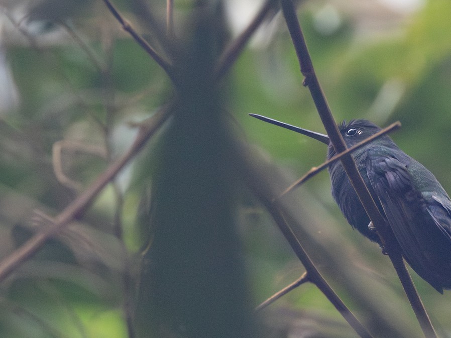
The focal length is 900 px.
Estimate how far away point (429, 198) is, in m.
0.360
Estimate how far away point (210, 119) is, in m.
0.244
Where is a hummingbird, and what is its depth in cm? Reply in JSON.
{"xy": [398, 204], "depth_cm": 35.7}
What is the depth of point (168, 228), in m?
0.243
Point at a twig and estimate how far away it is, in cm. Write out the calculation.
Location: (338, 157)
Edges: (278, 196), (399, 122)
Apparent span = √((399 − 278)² + (196 − 122)²) = 142 px
Physical span ≈ 5.0 cm
Depth = focal length × physical span ÷ apparent span = 900 × 5.0 ÷ 142 = 31.7 cm
